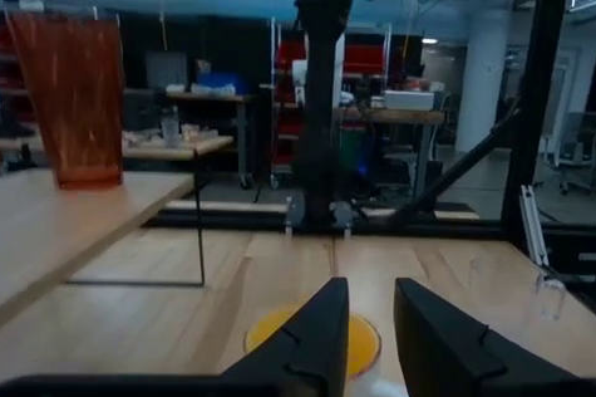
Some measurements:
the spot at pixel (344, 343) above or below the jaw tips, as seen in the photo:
Below.
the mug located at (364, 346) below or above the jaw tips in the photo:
Below.
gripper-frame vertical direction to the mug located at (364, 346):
Down.
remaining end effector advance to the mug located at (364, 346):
12.7 cm.
